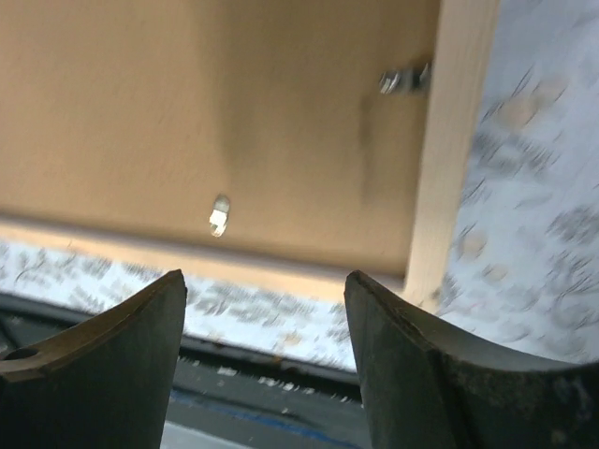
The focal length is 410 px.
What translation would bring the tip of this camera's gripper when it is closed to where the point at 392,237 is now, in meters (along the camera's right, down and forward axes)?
(0.055, -0.014, 0.039)

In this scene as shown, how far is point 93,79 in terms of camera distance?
0.18 meters

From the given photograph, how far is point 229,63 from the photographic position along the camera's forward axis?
6.25 inches

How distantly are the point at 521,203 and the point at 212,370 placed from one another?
9.96 inches

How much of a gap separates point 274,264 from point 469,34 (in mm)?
133

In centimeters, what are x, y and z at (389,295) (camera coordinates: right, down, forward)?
(2.5, 2.0, 11.6)

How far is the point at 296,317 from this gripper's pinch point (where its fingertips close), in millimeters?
110

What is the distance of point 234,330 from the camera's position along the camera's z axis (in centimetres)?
28.0

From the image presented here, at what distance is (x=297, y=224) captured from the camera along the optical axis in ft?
0.65

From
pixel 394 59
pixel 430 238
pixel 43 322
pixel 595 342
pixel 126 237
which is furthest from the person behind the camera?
pixel 43 322

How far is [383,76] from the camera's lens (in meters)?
0.15

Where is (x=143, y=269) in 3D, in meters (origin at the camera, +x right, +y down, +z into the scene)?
(-0.107, 0.031, 0.270)

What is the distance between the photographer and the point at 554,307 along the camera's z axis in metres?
0.19

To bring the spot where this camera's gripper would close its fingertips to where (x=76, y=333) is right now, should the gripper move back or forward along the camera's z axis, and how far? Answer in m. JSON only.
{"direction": "back", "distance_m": 0.064}

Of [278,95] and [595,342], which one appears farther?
[595,342]

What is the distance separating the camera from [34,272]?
318mm

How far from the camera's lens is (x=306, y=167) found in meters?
0.18

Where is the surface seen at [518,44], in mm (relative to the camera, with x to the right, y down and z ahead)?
(70, -58, 137)

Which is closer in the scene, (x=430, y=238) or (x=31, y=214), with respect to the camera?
(x=430, y=238)

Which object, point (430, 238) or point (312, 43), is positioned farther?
point (430, 238)

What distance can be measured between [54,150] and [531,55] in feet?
0.74

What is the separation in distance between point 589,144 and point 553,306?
0.08 metres

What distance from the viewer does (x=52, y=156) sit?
21.9 cm

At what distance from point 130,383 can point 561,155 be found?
16.0 centimetres

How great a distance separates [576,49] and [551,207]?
0.06m

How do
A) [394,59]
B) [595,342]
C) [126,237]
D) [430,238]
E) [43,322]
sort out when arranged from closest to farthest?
[394,59] → [430,238] → [595,342] → [126,237] → [43,322]

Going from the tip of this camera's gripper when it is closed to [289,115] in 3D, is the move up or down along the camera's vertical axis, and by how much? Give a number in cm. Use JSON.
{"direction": "up", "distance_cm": 6.4}
